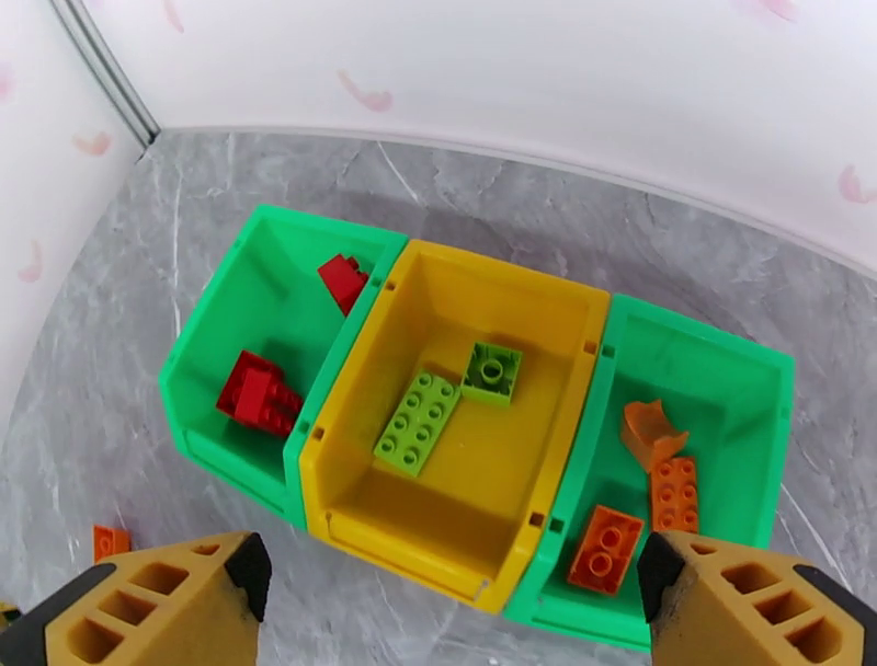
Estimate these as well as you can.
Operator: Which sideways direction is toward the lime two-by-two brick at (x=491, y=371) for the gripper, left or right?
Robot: right
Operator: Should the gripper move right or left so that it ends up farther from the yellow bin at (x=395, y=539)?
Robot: right
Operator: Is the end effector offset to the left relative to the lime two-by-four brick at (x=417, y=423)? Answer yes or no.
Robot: No.
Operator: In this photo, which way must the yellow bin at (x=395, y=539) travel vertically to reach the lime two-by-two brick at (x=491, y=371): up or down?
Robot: up
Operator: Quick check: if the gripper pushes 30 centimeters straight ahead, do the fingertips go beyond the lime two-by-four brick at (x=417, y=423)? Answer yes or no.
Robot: Yes.
